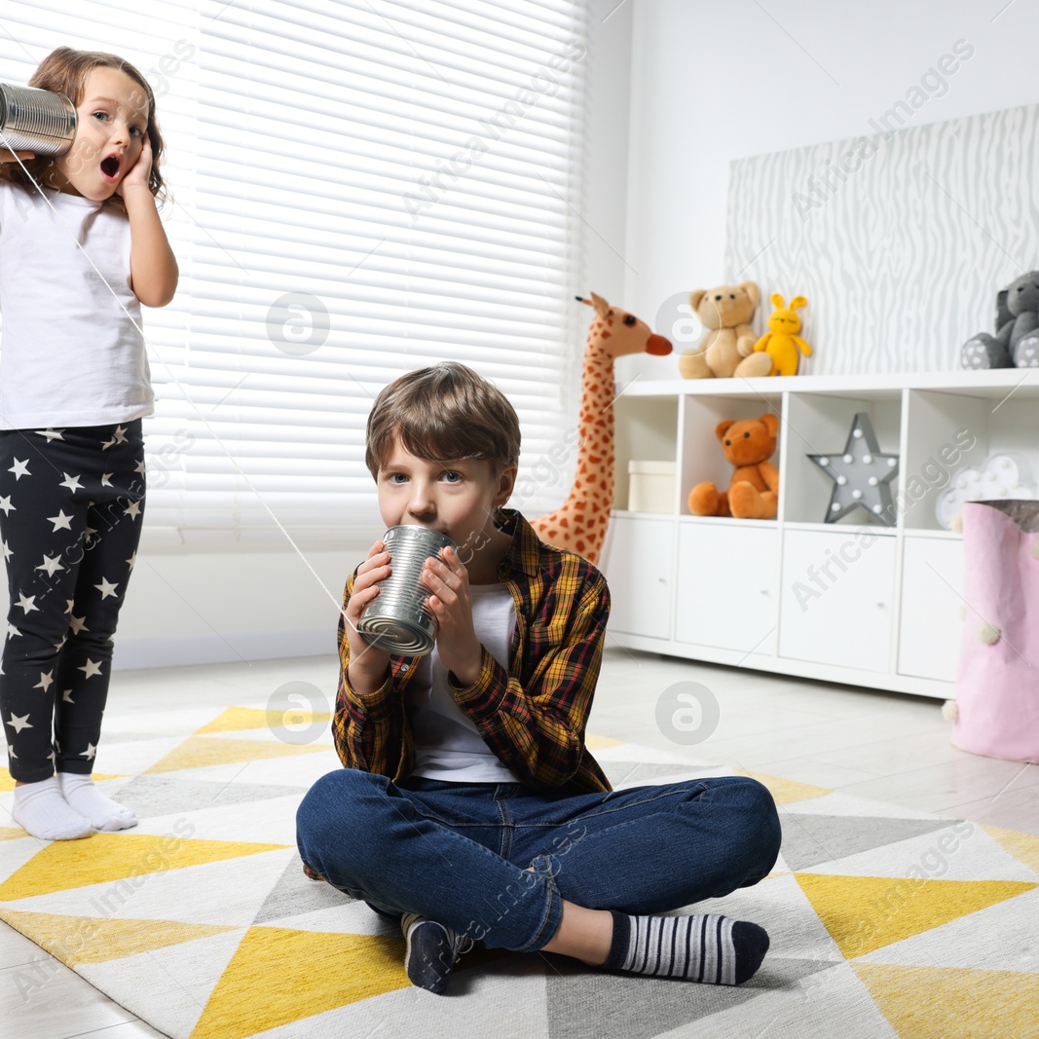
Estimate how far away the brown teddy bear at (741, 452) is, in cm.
298.8
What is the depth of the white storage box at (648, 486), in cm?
317.4
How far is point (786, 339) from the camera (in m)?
3.08
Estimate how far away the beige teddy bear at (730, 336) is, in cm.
314.8
